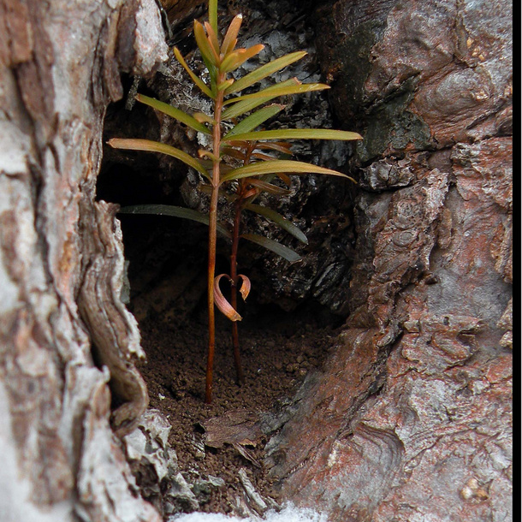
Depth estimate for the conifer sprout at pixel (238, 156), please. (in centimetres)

About 13.1 centimetres from the camera.

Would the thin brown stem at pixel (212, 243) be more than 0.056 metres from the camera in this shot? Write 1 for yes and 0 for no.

1

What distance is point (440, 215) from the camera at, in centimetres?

It's roughly 12.8 centimetres from the lens.

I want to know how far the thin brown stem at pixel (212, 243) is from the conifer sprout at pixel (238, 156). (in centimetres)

Best guess: 1.9 centimetres.

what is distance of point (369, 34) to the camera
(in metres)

It's about 0.142 metres away.

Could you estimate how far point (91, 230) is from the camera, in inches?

That's 4.2 inches.

